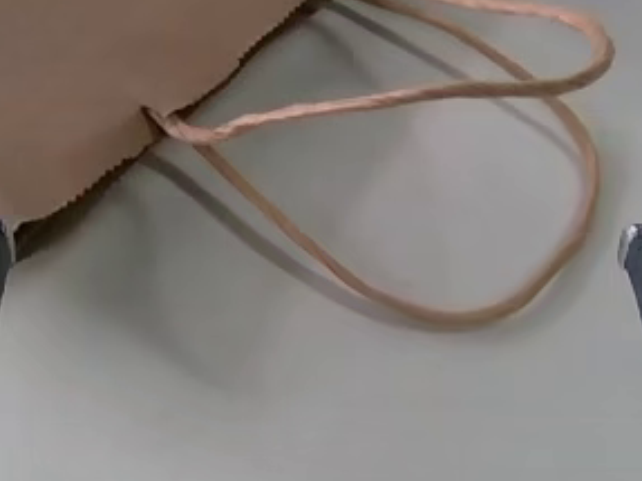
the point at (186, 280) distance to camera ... 0.203 meters.
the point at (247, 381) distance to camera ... 0.188 meters.
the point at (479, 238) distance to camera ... 0.211 meters.
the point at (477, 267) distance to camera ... 0.206 meters.
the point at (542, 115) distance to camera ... 0.234 meters.
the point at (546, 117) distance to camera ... 0.233 meters.
